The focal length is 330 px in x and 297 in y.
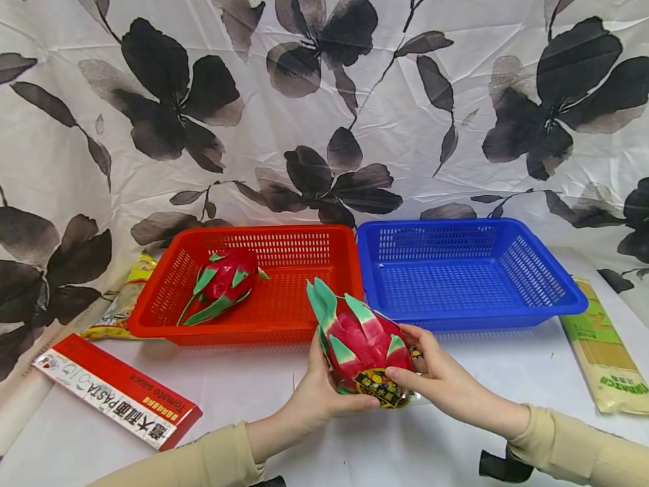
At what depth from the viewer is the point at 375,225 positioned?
68.1cm

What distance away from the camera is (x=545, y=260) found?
22.84 inches

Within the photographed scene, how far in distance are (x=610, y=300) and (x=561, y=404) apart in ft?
1.025

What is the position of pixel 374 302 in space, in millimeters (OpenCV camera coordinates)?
(80, 104, 515)

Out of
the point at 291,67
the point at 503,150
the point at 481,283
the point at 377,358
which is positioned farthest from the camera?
the point at 481,283

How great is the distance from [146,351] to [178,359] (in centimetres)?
6.1

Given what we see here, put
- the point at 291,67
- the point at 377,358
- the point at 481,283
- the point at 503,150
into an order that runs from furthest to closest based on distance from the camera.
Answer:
the point at 481,283
the point at 503,150
the point at 291,67
the point at 377,358

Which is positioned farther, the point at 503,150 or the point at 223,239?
the point at 223,239

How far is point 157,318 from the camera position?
54.5 cm

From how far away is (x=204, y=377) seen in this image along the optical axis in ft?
1.763

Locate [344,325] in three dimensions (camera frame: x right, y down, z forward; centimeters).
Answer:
(2.5, 10.7, 38.8)

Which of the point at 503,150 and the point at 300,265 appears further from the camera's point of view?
the point at 300,265

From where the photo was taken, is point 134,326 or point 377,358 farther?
point 134,326

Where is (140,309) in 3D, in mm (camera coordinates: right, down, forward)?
(-278, 111, 521)

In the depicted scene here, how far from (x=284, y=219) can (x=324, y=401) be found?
1.515 ft

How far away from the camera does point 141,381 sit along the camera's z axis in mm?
505

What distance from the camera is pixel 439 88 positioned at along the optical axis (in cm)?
47.8

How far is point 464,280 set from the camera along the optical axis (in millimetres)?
671

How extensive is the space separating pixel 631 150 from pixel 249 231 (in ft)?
2.255

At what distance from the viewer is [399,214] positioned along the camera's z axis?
2.190ft

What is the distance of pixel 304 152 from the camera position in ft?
1.987

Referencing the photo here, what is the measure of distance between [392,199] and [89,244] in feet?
1.767

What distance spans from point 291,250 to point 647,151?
2.063 feet
